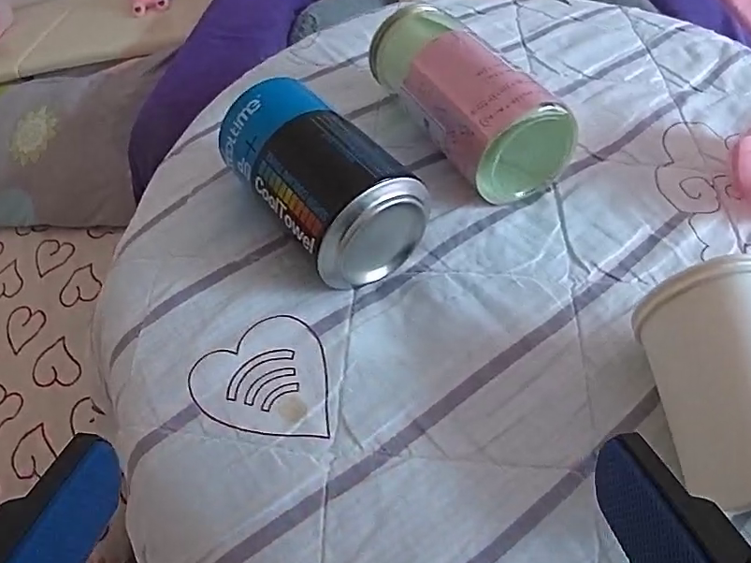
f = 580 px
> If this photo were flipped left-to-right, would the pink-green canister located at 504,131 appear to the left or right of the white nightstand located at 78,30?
left
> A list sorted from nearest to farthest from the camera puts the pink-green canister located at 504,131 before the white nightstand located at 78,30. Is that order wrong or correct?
correct
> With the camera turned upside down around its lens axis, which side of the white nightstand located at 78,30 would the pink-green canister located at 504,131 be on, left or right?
left
